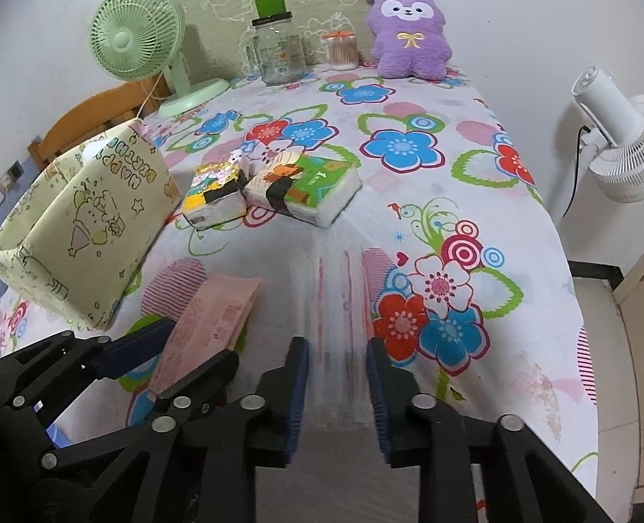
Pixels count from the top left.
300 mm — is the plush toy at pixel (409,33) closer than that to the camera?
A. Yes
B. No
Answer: B.
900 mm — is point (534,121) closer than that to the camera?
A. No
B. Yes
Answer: B.
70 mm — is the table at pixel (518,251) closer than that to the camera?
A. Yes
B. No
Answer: B.
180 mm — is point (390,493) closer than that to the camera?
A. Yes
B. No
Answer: A.
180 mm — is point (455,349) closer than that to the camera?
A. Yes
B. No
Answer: A.
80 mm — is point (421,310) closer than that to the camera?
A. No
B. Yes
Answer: A.
